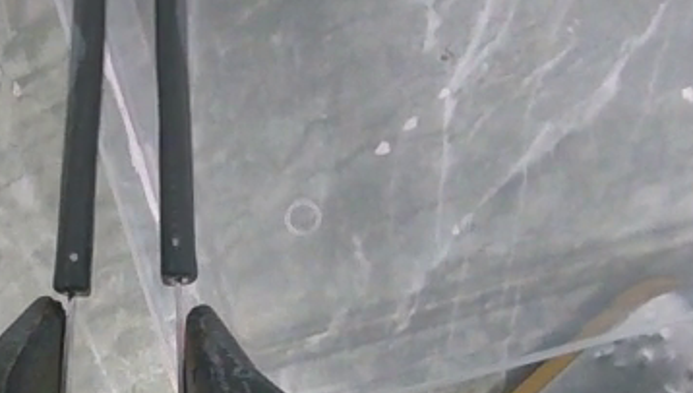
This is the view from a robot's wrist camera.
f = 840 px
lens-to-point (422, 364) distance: 28.2 cm.
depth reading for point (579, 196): 28.0 cm.
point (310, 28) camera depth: 24.7 cm.
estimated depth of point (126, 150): 24.3 cm.
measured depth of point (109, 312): 25.4 cm.
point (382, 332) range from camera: 27.6 cm.
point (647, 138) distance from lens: 28.0 cm.
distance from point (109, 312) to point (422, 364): 10.3 cm.
